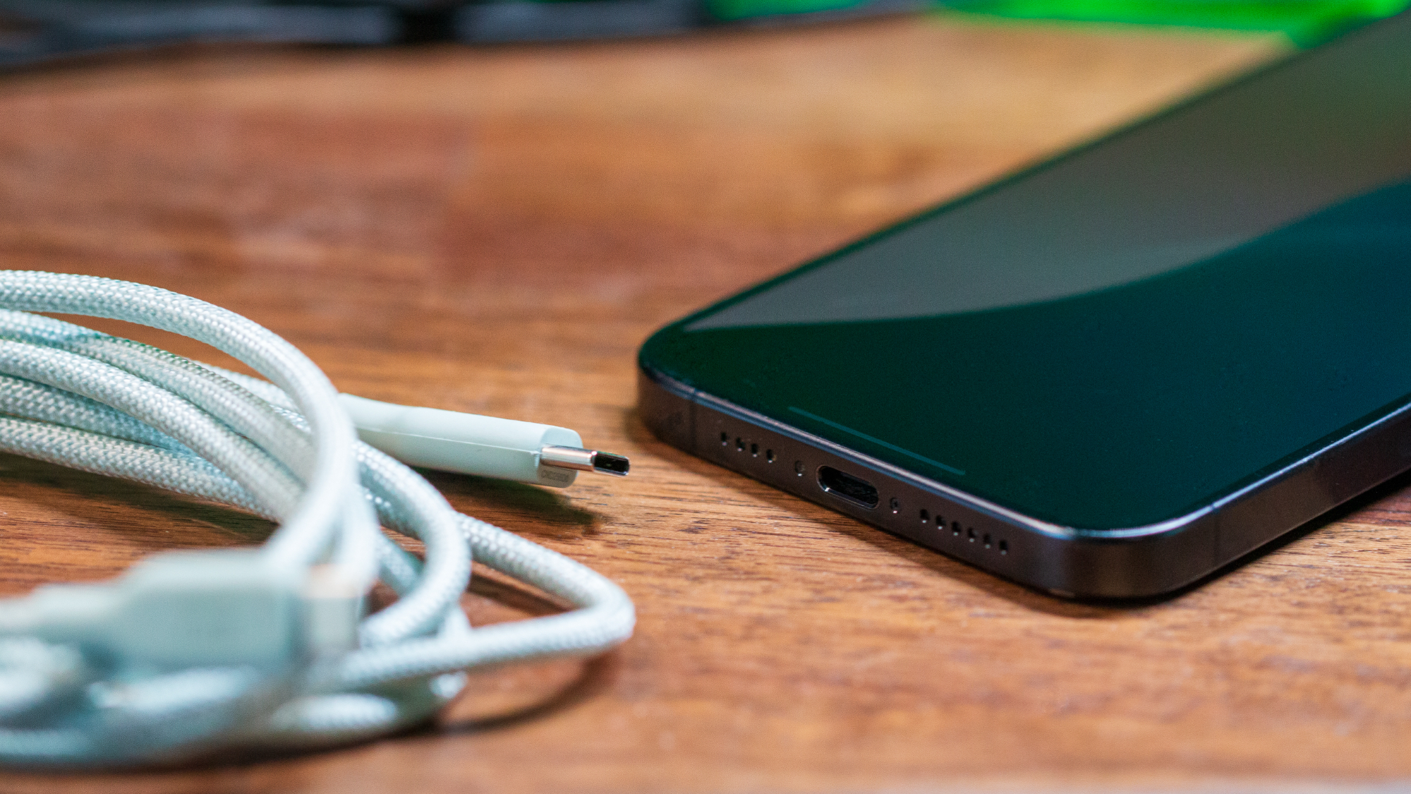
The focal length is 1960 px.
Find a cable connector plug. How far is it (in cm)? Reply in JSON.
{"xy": [477, 442], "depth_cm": 16.6}
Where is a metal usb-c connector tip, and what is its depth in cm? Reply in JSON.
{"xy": [584, 461], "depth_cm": 16.3}
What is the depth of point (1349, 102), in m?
0.215
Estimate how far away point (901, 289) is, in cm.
18.5
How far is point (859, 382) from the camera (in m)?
0.170
